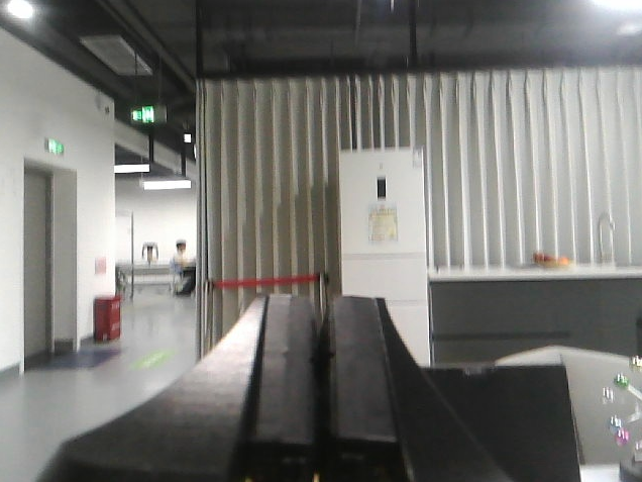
| depth reading for the spot at pixel 143,411 | 7.4 cm |
| 3D distance between the spot at pixel 305,231 and the spot at pixel 319,129 | 87.0 cm |
| 3D distance between the spot at pixel 351,270 and the spot at pixel 401,428 | 337.6 cm |
